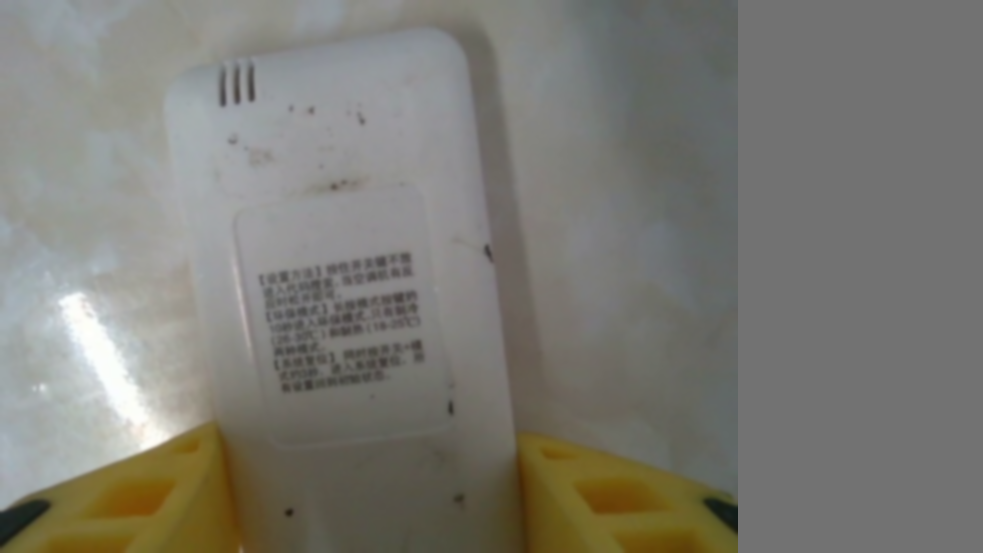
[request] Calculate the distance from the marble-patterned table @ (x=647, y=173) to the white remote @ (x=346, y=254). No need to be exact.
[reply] 0.06 m
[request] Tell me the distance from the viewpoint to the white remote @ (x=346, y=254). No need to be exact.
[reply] Estimated at 0.07 m.
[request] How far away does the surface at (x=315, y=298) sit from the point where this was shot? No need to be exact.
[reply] Somewhere near 0.07 m.
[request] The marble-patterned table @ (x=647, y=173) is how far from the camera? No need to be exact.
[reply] The depth is 0.09 m.
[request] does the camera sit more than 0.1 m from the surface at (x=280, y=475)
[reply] no
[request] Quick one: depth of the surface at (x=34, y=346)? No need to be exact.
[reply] It's about 0.09 m away.
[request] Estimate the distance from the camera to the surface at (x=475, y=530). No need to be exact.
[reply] Its depth is about 0.08 m.
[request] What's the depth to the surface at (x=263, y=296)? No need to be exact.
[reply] Somewhere near 0.07 m.
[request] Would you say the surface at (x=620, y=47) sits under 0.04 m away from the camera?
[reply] no
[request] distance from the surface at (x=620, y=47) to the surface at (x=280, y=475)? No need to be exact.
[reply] Around 0.10 m.
